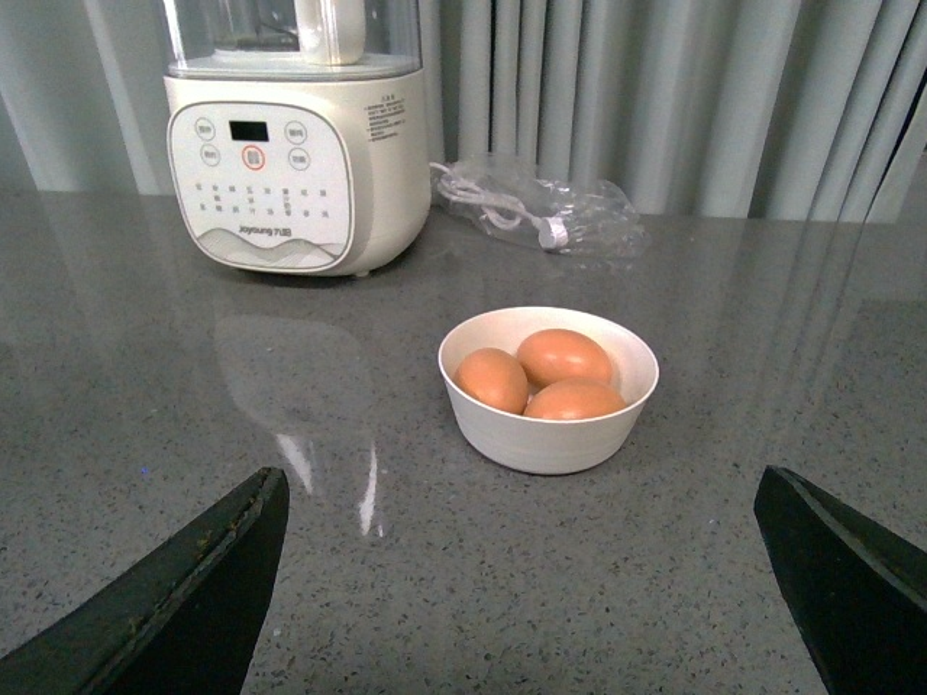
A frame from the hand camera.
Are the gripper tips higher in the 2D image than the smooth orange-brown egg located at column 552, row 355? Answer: no
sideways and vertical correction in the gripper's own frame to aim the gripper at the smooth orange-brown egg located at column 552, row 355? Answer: right 1.6 inches, then down 3.8 inches
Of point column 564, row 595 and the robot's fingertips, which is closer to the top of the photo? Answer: the robot's fingertips
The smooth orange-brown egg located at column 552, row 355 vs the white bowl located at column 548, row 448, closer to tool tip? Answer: white bowl
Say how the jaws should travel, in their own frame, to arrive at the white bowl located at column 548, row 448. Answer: right 1.2 inches, then down 4.3 inches, then forward 5.6 inches
